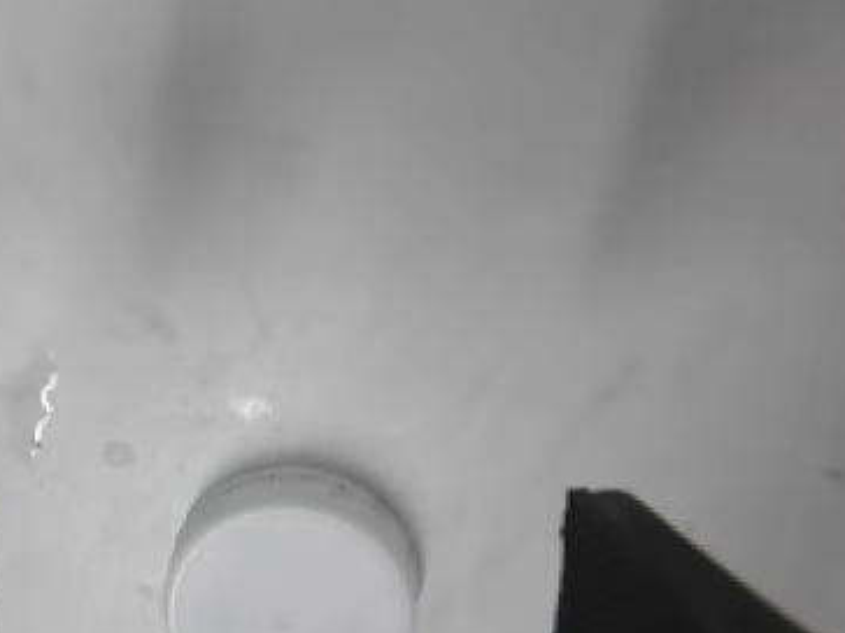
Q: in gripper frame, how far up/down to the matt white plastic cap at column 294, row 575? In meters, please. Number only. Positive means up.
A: -0.032
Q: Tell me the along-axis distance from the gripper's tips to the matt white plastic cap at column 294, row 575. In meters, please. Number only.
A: 0.045
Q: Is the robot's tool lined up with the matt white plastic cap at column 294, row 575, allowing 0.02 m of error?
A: No
